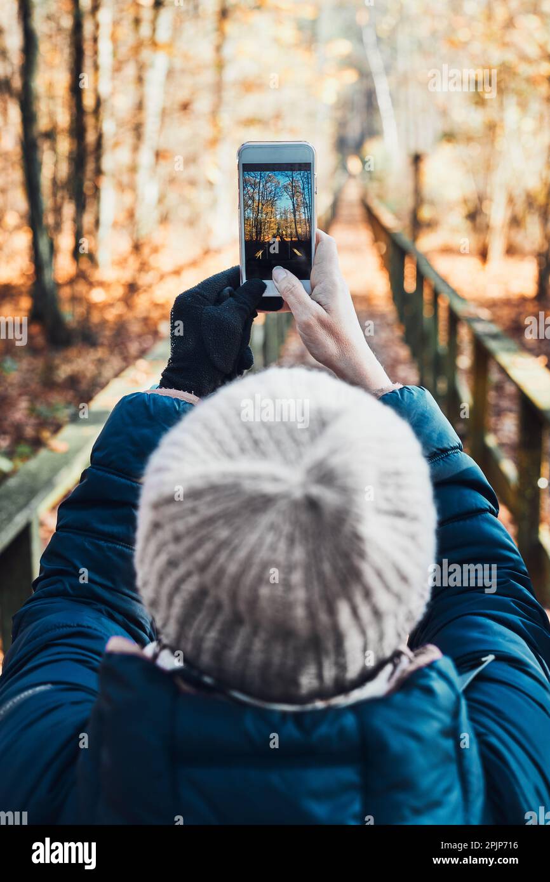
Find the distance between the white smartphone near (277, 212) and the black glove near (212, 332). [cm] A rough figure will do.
18 cm
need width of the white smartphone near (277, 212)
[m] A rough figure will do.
0.07 m
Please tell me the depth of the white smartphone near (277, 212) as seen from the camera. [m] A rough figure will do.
1.20 m
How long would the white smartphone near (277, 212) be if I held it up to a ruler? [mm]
153 mm
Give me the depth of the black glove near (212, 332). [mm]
1077 mm
